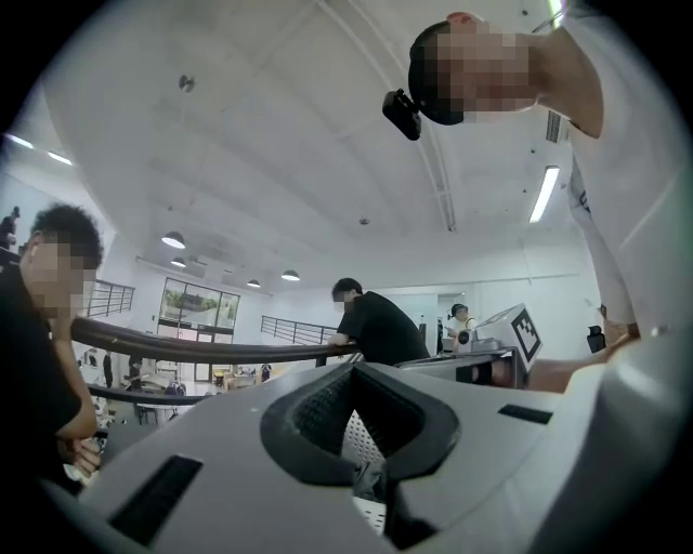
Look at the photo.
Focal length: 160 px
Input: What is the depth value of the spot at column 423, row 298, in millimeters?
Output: Approximately 4611 mm
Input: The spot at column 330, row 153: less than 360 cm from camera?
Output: Yes
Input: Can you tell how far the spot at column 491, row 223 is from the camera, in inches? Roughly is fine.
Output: Approximately 107 in
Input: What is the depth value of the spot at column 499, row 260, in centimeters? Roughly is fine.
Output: Approximately 253 cm
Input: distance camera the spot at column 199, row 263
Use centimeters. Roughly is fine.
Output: Approximately 442 cm
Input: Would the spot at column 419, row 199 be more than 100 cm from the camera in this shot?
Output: Yes
